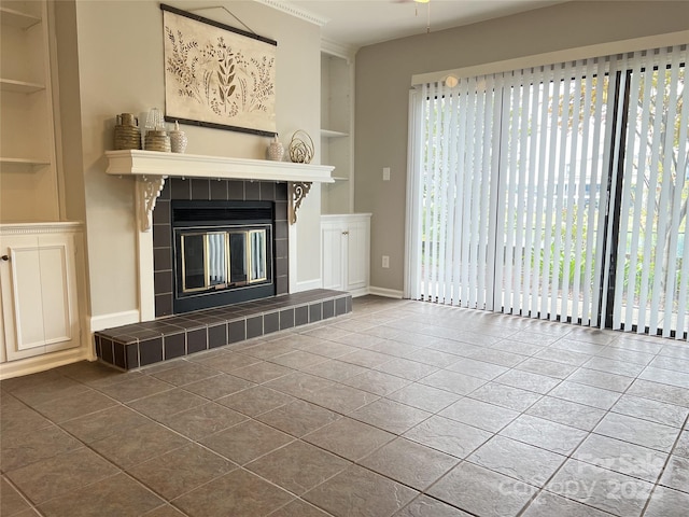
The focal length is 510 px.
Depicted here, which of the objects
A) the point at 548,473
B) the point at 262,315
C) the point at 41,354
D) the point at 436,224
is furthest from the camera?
the point at 436,224

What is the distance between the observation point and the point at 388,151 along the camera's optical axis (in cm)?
527

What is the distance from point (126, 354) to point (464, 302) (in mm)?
3040

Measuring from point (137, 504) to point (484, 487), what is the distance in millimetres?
1210

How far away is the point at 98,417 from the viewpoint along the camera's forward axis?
2393 millimetres

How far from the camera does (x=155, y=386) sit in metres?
2.78

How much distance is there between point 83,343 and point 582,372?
10.2 feet

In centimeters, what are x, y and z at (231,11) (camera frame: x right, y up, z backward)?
(-84, 185, -380)

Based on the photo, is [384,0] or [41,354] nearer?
[41,354]

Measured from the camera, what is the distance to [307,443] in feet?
7.07

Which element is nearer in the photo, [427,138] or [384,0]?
[384,0]

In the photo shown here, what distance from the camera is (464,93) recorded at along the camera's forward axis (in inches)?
184

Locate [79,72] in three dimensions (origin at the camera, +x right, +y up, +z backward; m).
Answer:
(-1.57, 1.10, -3.01)

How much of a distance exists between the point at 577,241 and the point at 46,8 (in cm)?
409

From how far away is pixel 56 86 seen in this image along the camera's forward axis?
126 inches

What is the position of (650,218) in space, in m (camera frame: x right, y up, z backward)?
(2.28, 0.30, -3.79)

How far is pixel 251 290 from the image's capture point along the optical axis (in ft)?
13.5

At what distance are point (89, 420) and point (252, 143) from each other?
2397 mm

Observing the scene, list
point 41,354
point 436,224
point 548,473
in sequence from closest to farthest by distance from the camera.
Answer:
point 548,473 → point 41,354 → point 436,224

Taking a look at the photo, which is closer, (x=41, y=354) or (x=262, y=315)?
(x=41, y=354)

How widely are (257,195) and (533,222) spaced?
7.62ft

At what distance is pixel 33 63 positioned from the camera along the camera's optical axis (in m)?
3.20

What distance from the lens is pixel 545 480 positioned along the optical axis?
6.15 feet
